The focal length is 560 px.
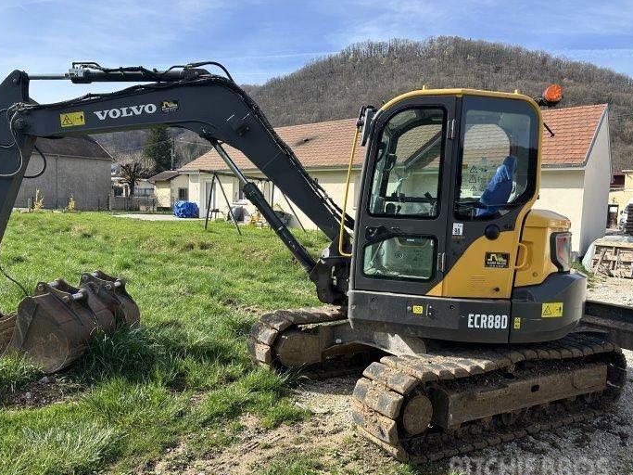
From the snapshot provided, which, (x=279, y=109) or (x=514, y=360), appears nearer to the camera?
(x=514, y=360)

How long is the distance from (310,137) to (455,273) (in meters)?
24.9

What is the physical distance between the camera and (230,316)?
765 centimetres

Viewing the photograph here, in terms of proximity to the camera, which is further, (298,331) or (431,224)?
(298,331)

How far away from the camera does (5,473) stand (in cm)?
354

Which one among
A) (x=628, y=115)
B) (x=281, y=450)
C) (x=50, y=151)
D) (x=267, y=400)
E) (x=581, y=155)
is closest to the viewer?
(x=281, y=450)

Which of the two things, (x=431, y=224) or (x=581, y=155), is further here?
(x=581, y=155)

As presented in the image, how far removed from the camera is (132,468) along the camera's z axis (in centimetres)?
387

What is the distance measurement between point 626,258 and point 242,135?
13.6 m

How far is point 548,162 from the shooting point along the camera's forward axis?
57.9 ft

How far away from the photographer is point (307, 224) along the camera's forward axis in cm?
2351

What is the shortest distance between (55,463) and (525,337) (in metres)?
3.72

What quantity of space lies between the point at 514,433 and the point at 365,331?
1.53 metres

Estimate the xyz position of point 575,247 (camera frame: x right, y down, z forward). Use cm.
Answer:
(806, 31, 1757)

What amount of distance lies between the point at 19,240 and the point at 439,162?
14.8 m

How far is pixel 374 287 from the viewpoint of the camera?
15.8ft

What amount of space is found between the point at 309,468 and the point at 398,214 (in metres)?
2.11

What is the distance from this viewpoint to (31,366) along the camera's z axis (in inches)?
204

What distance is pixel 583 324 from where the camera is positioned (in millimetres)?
6142

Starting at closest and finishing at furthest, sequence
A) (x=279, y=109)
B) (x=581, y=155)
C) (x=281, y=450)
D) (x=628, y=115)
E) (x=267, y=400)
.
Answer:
1. (x=281, y=450)
2. (x=267, y=400)
3. (x=581, y=155)
4. (x=628, y=115)
5. (x=279, y=109)

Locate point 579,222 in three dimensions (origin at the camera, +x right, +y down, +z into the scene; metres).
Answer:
(8.08, -0.47, 17.32)

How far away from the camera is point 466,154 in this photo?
4.56 m

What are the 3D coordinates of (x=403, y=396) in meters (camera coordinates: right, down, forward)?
(0.64, 1.16, 4.08)
